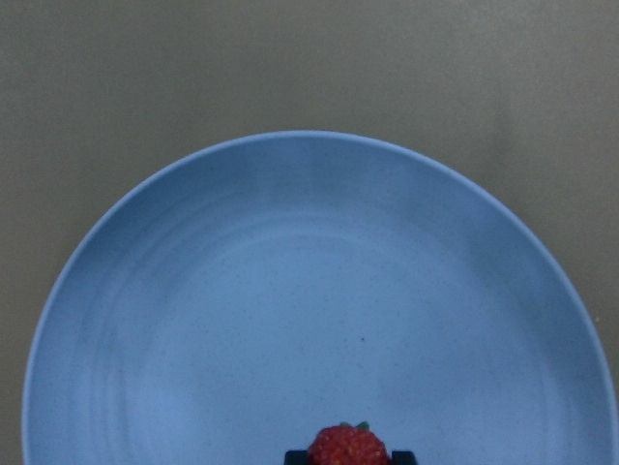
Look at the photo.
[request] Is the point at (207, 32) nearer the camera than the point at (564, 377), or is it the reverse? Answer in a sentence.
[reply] Of the point at (207, 32) and the point at (564, 377), the camera is closer to the point at (564, 377).
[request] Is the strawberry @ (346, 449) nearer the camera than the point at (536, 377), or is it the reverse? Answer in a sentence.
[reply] Of the strawberry @ (346, 449) and the point at (536, 377), the camera is closer to the strawberry @ (346, 449).
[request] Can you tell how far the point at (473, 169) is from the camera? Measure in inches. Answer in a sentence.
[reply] The camera sees the point at (473, 169) at a depth of 7 inches.
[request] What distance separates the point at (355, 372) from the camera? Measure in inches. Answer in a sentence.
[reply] The camera sees the point at (355, 372) at a depth of 7 inches.
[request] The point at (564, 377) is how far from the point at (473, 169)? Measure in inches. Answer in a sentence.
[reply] The real-world distance between the point at (473, 169) and the point at (564, 377) is approximately 4 inches.
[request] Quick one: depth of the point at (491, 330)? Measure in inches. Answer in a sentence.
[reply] In camera coordinates, the point at (491, 330) has a depth of 7 inches.
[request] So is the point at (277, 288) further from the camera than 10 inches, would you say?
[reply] no
